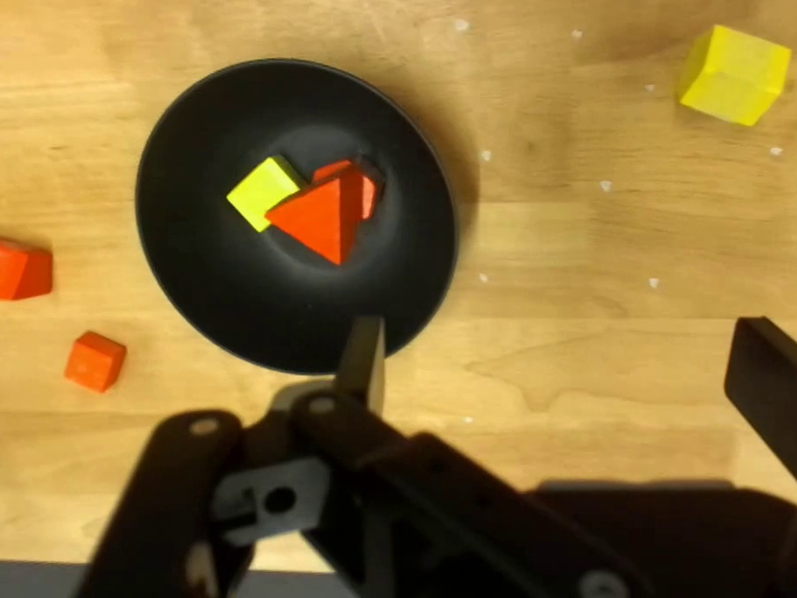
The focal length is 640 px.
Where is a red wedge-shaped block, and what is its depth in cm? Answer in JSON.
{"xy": [318, 215], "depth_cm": 32.3}
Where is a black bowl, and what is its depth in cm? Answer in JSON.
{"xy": [264, 296], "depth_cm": 39.7}
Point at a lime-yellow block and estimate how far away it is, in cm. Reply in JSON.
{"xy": [735, 68], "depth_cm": 31.4}
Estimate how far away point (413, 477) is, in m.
0.088
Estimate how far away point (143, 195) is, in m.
0.334
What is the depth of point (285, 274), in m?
0.407
